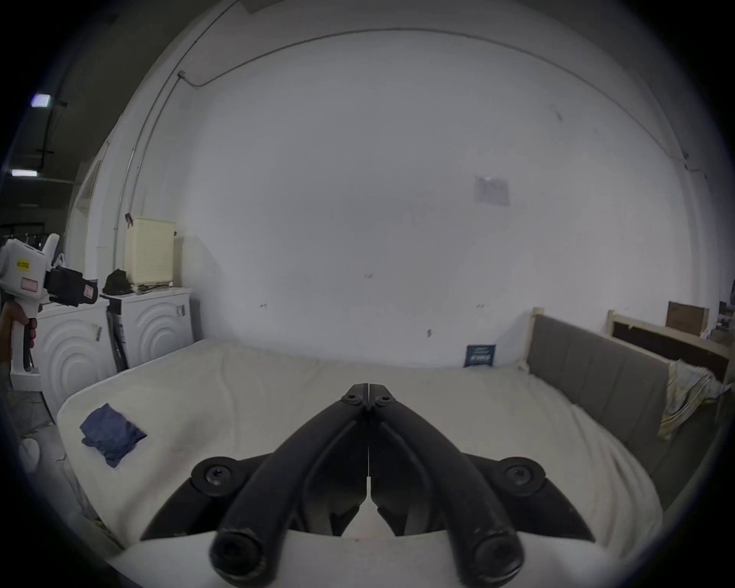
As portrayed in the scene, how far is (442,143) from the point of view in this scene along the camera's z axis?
101.1 cm

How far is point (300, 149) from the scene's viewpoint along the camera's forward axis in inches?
44.24

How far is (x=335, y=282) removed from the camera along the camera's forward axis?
1.168 m

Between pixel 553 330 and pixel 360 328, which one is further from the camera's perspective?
pixel 360 328

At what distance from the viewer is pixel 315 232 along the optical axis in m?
1.160

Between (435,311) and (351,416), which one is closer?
(351,416)

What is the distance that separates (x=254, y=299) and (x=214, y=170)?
1.085 meters

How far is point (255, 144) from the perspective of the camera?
1.159 m

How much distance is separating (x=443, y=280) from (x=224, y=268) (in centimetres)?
138.8

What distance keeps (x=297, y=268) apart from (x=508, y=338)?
1280 millimetres

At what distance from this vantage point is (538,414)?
0.536 m

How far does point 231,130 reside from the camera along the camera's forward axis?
117.7 cm

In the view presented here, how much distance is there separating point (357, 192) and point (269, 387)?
3.449 feet

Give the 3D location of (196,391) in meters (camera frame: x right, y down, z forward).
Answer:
(-0.670, 0.379, 0.625)

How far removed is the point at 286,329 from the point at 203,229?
3.360 feet

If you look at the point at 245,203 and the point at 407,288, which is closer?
the point at 407,288

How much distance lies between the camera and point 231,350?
1.080 m

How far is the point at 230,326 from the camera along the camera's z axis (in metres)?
1.297

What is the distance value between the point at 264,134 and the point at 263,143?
0.087m

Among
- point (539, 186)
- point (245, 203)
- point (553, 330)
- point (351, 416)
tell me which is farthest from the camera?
point (245, 203)

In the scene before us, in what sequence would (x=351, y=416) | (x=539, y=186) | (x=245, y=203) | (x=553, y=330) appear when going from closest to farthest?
(x=351, y=416)
(x=553, y=330)
(x=539, y=186)
(x=245, y=203)

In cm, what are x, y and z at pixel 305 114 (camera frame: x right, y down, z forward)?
(-41.4, -120.8, 109.3)

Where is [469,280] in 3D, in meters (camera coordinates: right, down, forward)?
(0.539, -0.074, 1.073)
